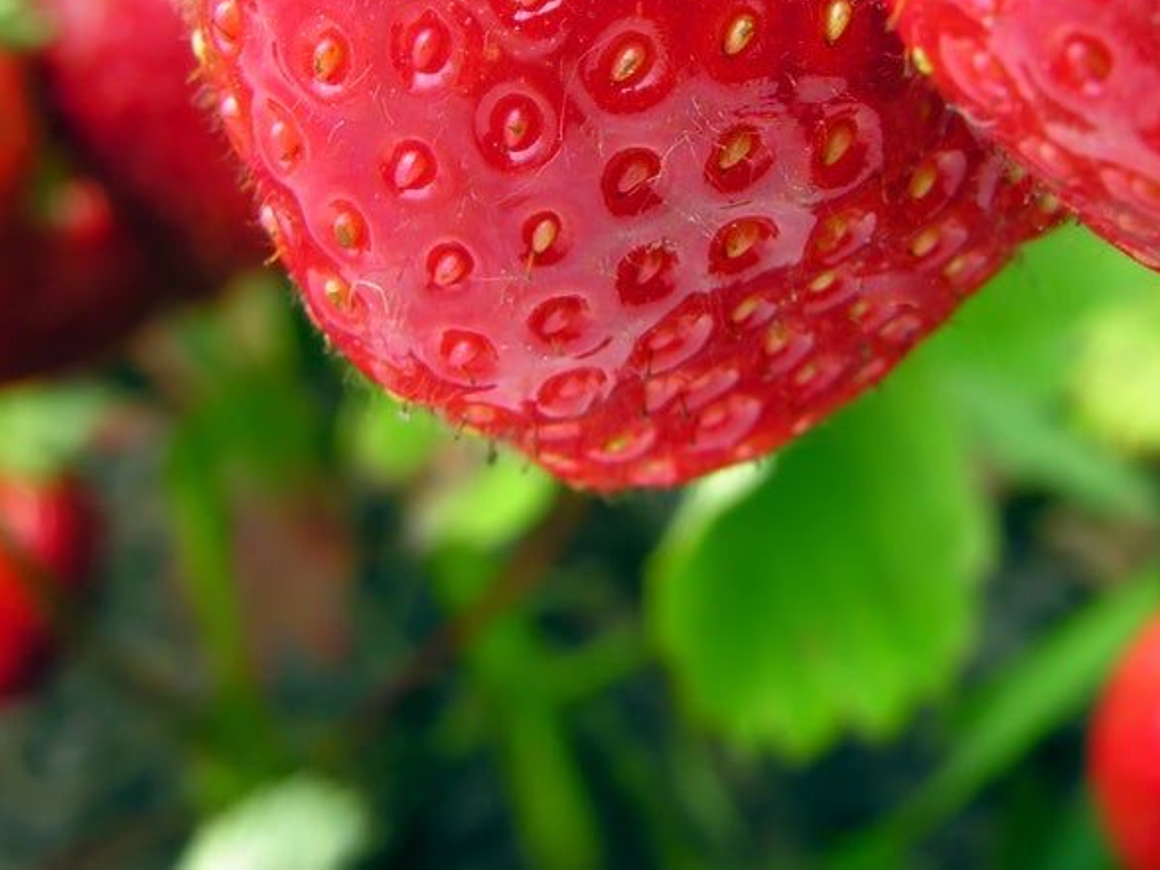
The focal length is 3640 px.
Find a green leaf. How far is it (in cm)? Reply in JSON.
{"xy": [831, 573], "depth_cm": 25.3}
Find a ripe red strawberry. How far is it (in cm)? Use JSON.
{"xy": [557, 40], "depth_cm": 14.7}
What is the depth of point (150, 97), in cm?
24.8
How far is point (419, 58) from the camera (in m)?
0.147
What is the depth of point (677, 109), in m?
0.148
